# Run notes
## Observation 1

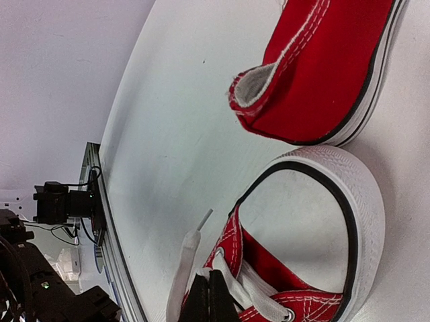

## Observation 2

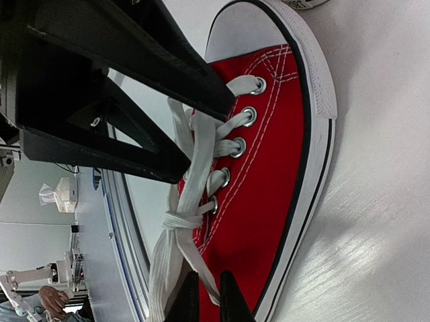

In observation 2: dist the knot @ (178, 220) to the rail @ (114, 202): 29.7 centimetres
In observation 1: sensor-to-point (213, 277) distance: 8.3 centimetres
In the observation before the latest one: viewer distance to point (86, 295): 14.0 centimetres
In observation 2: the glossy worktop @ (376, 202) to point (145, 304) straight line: 28.9 centimetres
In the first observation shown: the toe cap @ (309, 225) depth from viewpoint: 8.1 centimetres
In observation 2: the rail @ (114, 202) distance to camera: 36.1 centimetres
